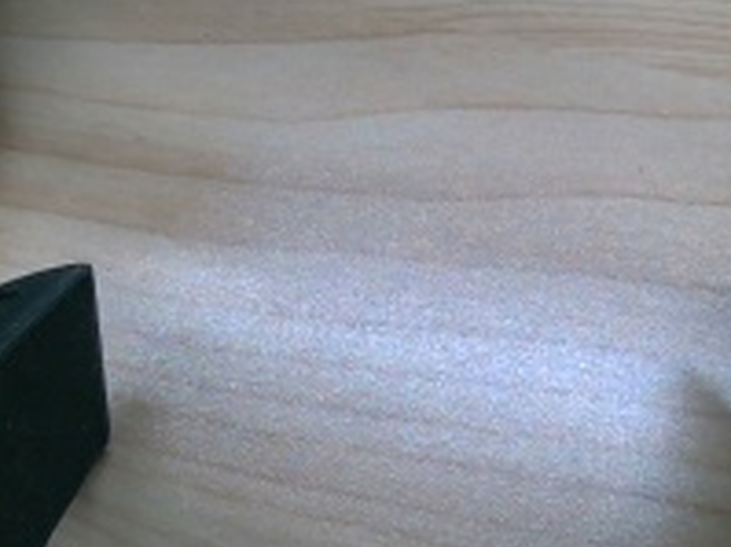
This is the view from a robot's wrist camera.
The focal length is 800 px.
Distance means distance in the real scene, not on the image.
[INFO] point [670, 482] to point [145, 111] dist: 0.071m
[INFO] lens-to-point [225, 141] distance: 0.094m
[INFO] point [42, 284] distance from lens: 0.062m
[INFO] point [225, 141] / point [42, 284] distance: 0.037m
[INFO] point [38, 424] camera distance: 0.058m
